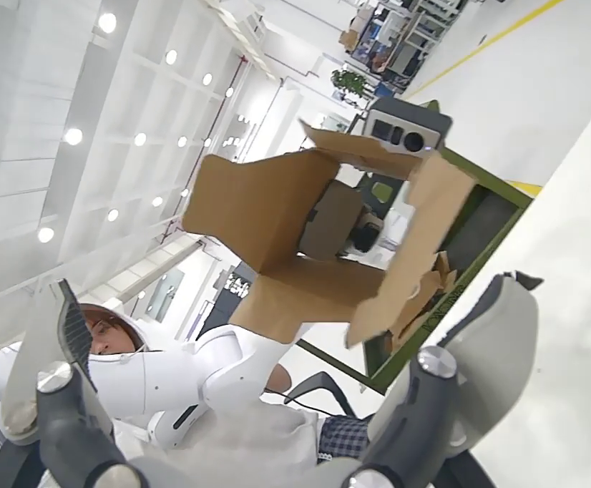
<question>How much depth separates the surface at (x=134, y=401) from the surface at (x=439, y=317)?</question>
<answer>It's 0.47 m deeper.</answer>
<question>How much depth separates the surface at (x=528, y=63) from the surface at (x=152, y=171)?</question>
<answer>It's 3.65 m deeper.</answer>
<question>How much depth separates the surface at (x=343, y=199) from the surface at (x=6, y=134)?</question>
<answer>It's 2.98 m deeper.</answer>
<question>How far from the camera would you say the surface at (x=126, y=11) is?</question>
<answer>Around 3.90 m.</answer>
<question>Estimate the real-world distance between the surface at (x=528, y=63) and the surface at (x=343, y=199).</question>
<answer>Around 2.38 m.</answer>
